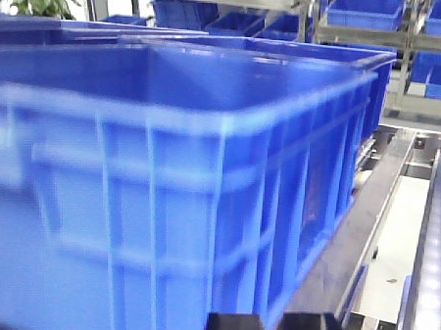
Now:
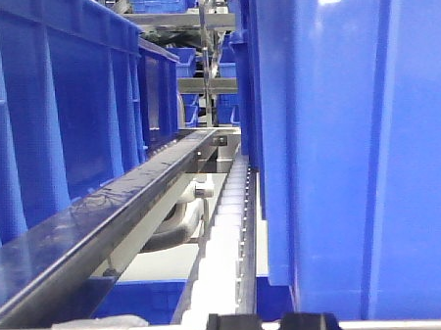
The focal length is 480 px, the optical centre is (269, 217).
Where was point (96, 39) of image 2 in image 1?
[341, 113]
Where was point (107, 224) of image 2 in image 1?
out of view
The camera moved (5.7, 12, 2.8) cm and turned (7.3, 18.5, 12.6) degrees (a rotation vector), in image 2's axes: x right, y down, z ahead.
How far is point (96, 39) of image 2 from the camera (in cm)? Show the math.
In image 1: (341, 113)
Lens distortion: small
With the camera's turn undone = (341, 113) rotated by (-7.3, -18.5, -12.6) degrees = (168, 179)
Parallax in y = 179 - 39 = 140 px
Pixels from centre = 179 - 217 = -38 px
Depth = (focal length * move down - pixels from centre * move ahead) / parallax = (480 * 12 - (-38) * 2.8) / 140 = (5760 - (-106.4)) / 140 = 5866.4 / 140 = 41.9 cm
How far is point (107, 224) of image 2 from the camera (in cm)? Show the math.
In image 1: out of view, so can't triangulate
Depth ≈ 30.1 cm
